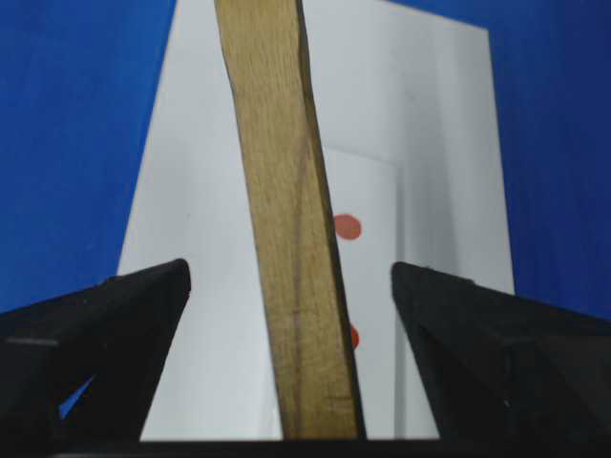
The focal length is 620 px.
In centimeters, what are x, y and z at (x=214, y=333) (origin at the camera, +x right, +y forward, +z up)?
(-4.5, 32.0, -4.9)

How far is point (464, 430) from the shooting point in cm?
11.7

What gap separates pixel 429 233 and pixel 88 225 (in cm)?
20.1

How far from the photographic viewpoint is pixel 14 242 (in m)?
0.317

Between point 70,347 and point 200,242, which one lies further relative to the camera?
point 200,242

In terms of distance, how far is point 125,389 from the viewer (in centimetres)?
12.5

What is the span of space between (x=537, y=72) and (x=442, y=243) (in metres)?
0.180

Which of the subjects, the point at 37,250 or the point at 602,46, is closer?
the point at 37,250

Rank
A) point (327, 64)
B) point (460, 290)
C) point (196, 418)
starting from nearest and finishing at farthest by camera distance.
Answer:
point (460, 290) → point (196, 418) → point (327, 64)

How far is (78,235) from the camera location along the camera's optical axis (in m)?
0.328

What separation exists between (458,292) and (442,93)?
0.342m

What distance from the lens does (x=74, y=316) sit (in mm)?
104

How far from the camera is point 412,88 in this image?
1.409 feet

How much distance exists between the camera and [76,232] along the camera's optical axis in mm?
328

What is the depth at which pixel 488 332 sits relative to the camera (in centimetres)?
9.8

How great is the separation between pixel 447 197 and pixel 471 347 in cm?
30.8

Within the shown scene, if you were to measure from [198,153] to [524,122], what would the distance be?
0.239 metres

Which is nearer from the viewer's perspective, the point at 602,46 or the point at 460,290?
the point at 460,290

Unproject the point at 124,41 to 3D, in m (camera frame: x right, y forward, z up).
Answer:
(-0.111, 0.388, 0.123)

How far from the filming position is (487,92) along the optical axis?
0.445m

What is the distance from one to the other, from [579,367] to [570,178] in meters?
0.388

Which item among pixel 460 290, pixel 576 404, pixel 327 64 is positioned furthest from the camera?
pixel 327 64

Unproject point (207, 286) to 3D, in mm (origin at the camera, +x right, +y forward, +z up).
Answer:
(-50, 329, -26)
